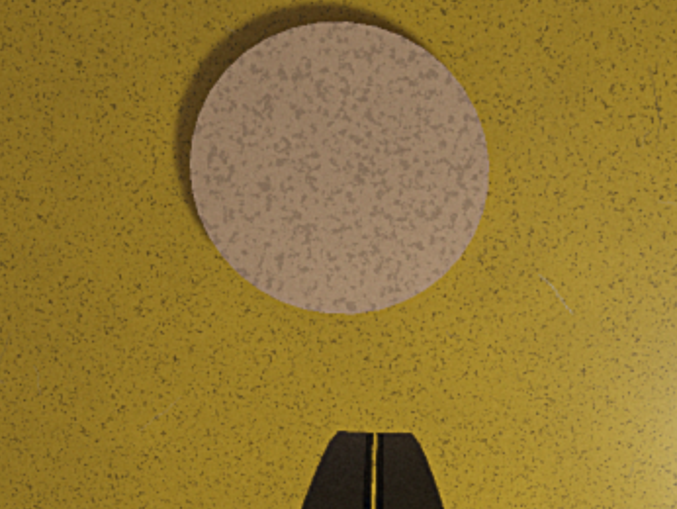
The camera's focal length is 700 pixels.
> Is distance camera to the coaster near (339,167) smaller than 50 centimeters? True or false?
True.
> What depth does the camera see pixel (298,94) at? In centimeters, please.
23.2
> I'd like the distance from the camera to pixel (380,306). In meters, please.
0.256
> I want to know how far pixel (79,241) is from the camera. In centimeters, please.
26.2
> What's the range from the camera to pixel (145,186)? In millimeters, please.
253
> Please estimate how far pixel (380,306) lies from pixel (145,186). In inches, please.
3.7
